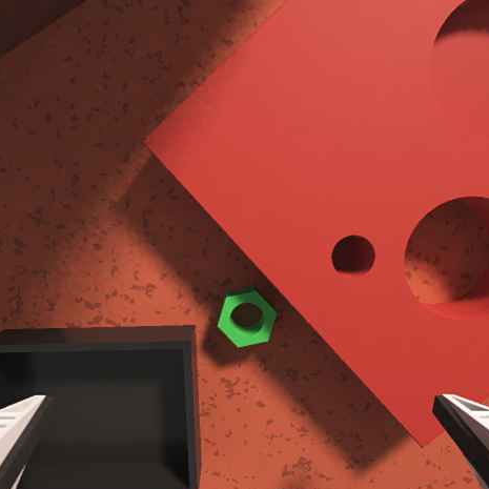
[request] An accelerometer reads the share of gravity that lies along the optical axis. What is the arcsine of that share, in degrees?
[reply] Approx. 84 degrees
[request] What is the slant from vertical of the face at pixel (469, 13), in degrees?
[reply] Approx. 90 degrees
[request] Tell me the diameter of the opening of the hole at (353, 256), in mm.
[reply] Approx. 14 mm
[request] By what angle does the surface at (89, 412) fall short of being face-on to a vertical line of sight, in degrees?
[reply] Approx. 0 degrees
